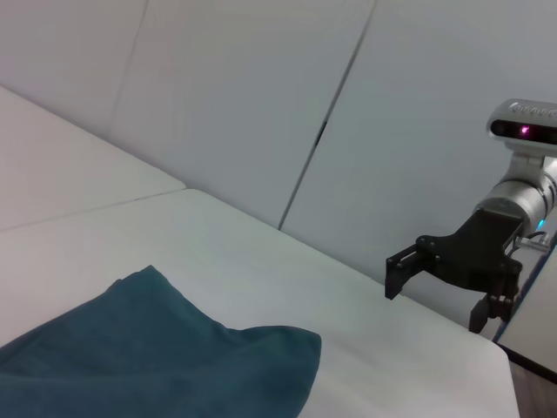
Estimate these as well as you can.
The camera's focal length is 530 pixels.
far object the spot at <293, 320> vs the spot at <453, 195> = The spot at <453, 195>.
distance camera to the spot at <334, 140> = 32.3 inches.
the spot at <304, 231> depth beyond the spot at <152, 273> = 11.9 inches.
viewer distance to the spot at <192, 232> = 29.1 inches.
